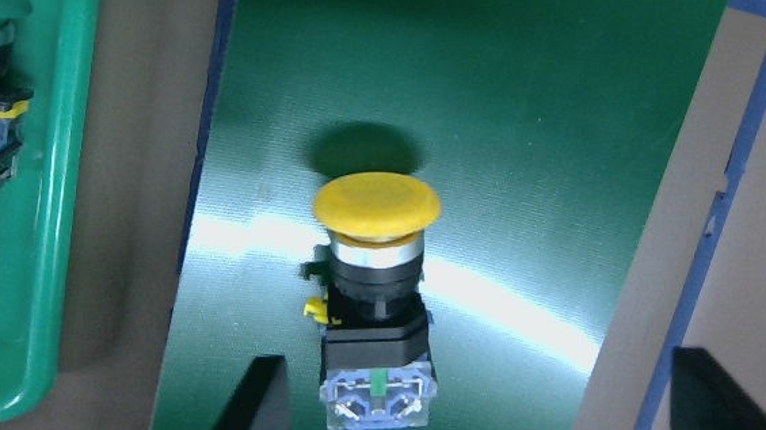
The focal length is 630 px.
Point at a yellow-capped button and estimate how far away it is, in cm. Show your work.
Location: (373, 206)
Opposite edges: (313, 206), (439, 206)
Apparent span = 439 − 313 = 126 px
Real span ≈ 3.8 cm
Distance from the camera = focal length × real span / apparent span = 630 × 3.8 / 126 = 19.0 cm
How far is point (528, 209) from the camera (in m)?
0.214
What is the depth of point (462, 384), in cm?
22.9
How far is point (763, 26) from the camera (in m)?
0.285
